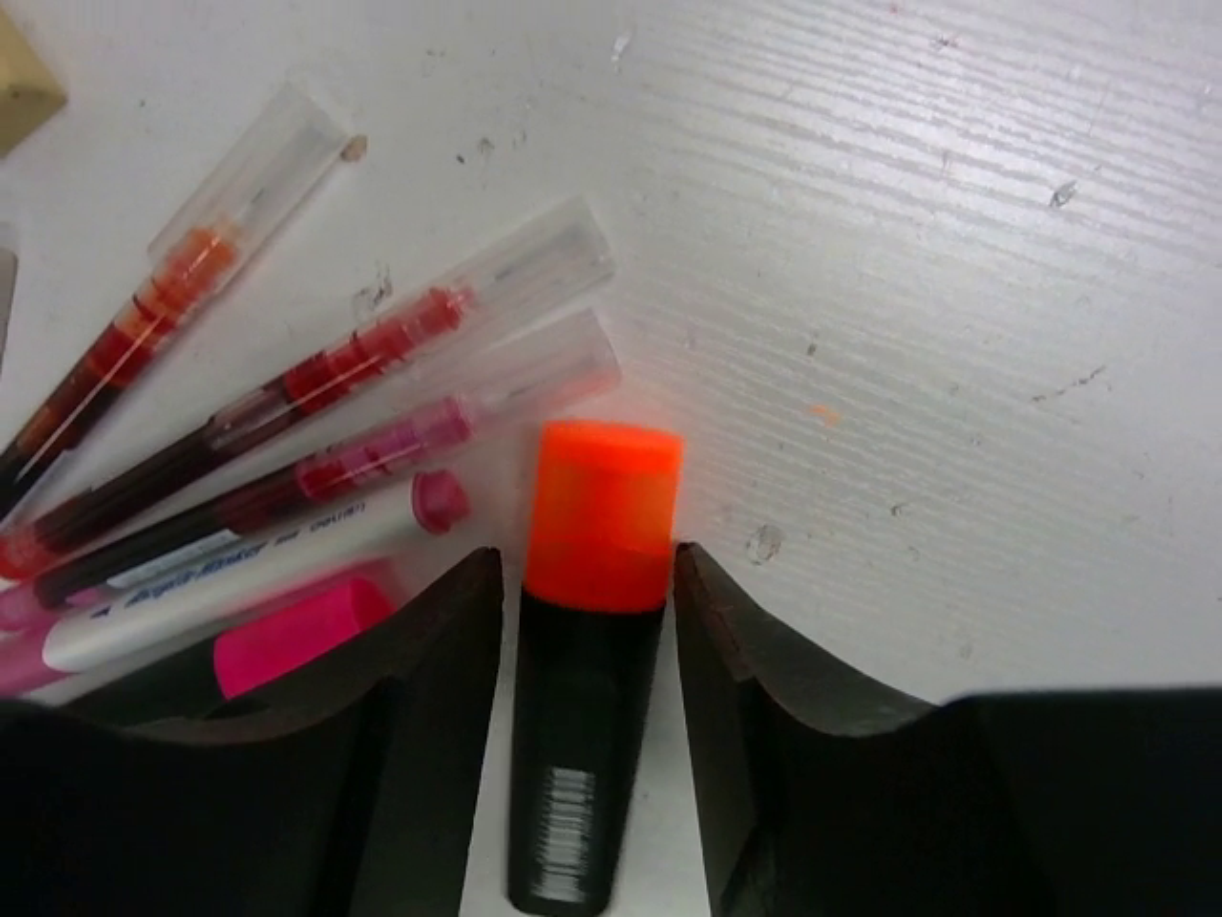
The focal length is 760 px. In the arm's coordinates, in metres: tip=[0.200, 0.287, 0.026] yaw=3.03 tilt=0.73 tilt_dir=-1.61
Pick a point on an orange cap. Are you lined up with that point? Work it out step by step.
Orange cap: pixel (596, 518)
Spot straight below the gripper: (588, 561)
Error right in the picture ~ 0.003 m
Error up in the picture ~ 0.011 m
Picture right, in the arm's axes = (cos(yaw), sin(yaw)) = (cos(3.03), sin(3.03)) = (-0.994, 0.111)
Picture up, in the arm's axes = (-sin(yaw), cos(yaw)) = (-0.111, -0.994)
Move = error right * picture right + error up * picture up = 0.003 * (-0.994, 0.111) + 0.011 * (-0.111, -0.994) = (-0.004, -0.011) m
Goal = tip + move = (0.200, 0.287) + (-0.004, -0.011) = (0.196, 0.276) m
Length of the move = sqrt((-0.004)**2 + (-0.011)**2) = 0.012 m
Lined up (within 0.02 m)? 0.012 < 0.02, so yes
